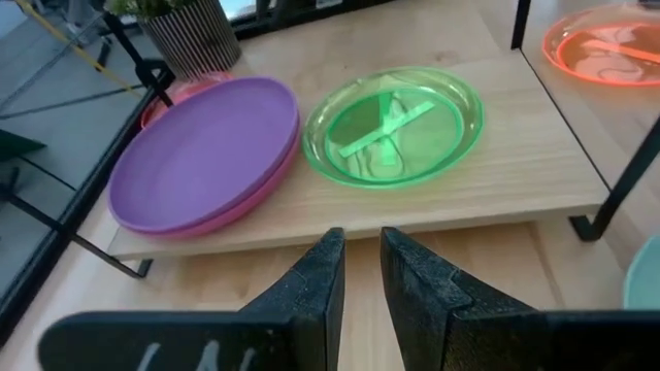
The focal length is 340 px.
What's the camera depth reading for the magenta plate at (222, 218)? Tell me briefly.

Depth: 26.0 cm.

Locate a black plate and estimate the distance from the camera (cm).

I don't see a black plate.

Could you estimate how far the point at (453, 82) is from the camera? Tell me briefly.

30.8 cm, roughly.

